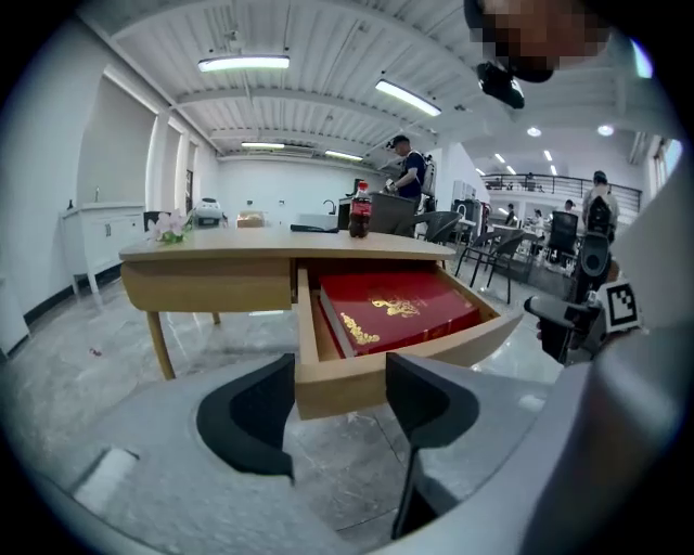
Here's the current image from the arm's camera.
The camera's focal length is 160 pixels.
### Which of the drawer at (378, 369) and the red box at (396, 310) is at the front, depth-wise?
the drawer

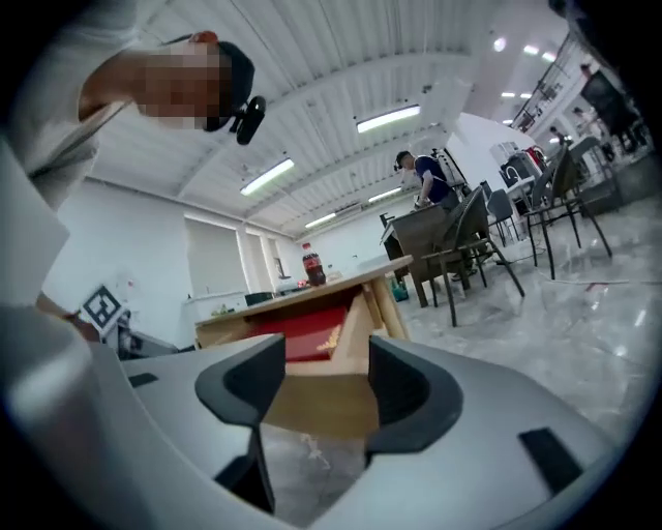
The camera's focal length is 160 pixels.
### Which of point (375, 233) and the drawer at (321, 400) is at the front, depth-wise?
the drawer at (321, 400)

